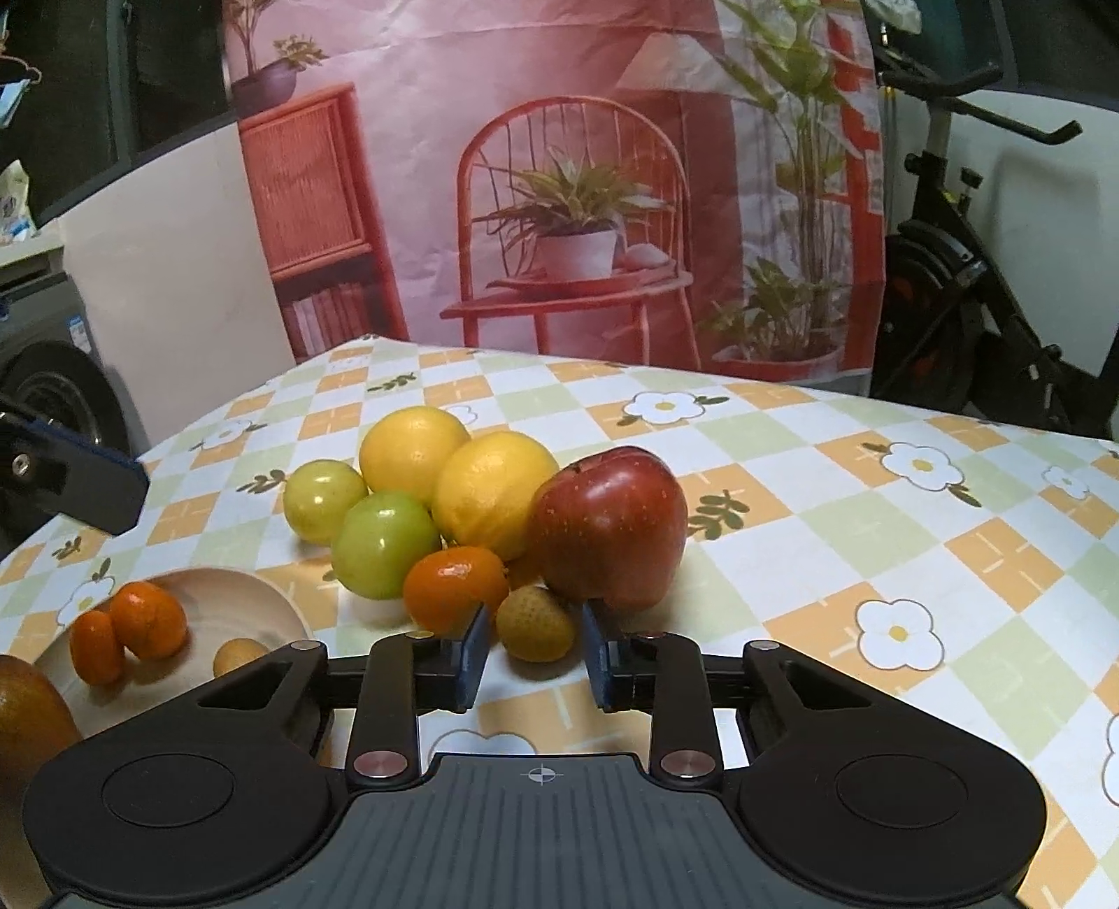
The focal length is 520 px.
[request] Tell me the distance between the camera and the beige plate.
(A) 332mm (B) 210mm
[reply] (B) 210mm
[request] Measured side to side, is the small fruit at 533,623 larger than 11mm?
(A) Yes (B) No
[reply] (A) Yes
